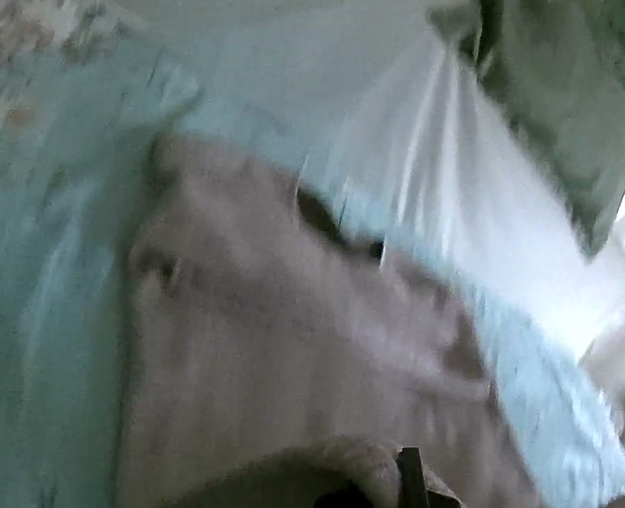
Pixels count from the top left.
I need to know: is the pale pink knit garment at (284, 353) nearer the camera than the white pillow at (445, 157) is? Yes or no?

yes

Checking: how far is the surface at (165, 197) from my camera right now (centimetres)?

The surface at (165, 197) lies at roughly 40.0 centimetres from the camera.

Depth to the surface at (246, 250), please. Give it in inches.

From the viewpoint of this photo, the surface at (246, 250) is 16.4 inches away.

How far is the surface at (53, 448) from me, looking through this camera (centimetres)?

Seen from the camera, the surface at (53, 448) lies at a depth of 17.8 centimetres.

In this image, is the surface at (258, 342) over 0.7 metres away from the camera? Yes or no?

no

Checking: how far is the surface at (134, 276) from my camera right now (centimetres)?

From the viewpoint of this photo, the surface at (134, 276) is 31.2 centimetres away.

